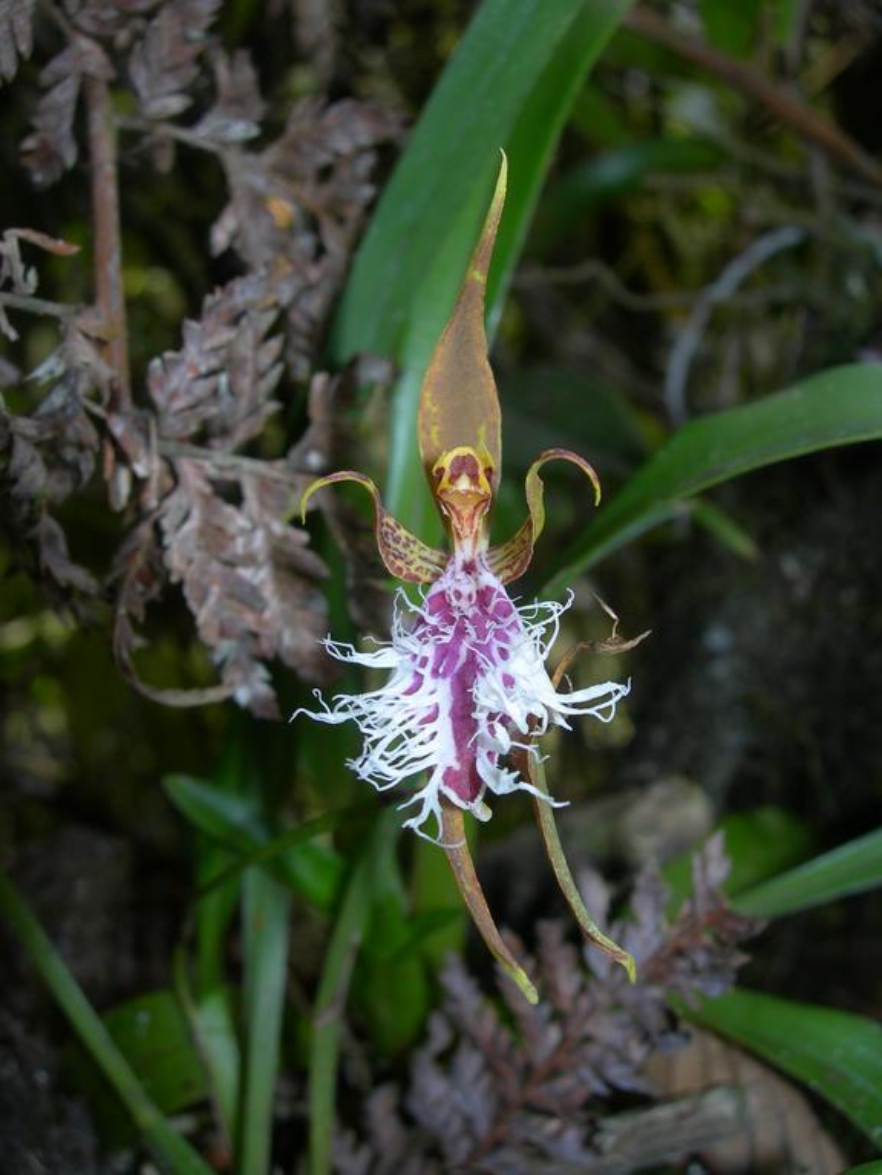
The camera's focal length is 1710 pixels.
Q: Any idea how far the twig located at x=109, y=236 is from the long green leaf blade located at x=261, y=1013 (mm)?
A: 92 millimeters
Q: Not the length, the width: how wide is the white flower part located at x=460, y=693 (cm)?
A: 2.6 centimeters
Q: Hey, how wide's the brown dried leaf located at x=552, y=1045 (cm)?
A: 3.2 centimeters
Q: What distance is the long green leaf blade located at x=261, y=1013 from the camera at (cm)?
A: 20.5 centimeters
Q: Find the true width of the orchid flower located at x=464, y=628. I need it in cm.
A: 2.8 centimeters
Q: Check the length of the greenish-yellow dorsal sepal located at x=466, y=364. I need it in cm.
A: 3.3 centimeters
